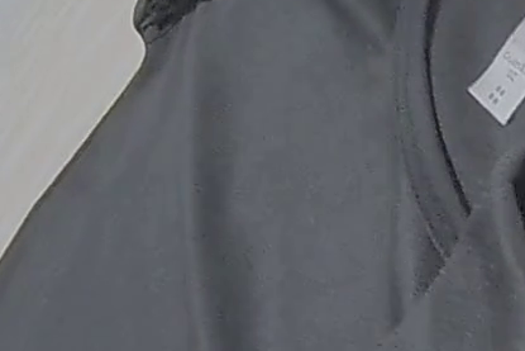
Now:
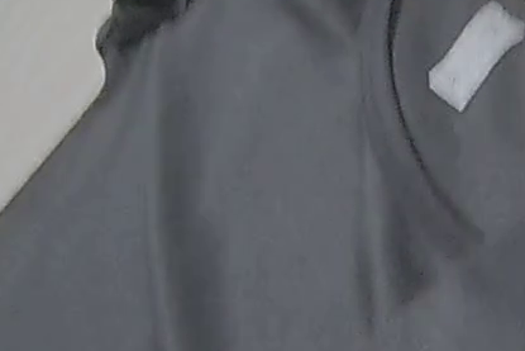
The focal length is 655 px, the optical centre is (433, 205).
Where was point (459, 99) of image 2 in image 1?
[502, 112]
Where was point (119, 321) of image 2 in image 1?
[159, 323]
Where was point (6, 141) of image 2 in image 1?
[58, 111]
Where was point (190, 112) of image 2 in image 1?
[225, 104]
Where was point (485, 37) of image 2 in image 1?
out of view
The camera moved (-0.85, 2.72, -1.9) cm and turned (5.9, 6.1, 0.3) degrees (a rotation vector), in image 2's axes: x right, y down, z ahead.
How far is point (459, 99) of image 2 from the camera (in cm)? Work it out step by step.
Match in image 1: (502, 112)
Lens distortion: small
Without the rotation = (502, 112) rotated by (-5.9, -6.1, -0.3) degrees = (431, 180)
Shift in y = 180 - 99 = 81 px
Pixels from centre = 180 - 205 = -25 px
Depth = (focal length · move down - pixels from centre · move ahead) / shift = (655 · 2.72 - (-25) · (-1.9)) / 81 = (1781.6 - 47.5) / 81 = 1734.1 / 81 = 21.4 cm
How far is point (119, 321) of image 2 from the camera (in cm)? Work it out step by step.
Match in image 1: (159, 323)
Lens distortion: too large to triangulate
Depth by eye ≈ 26.2 cm
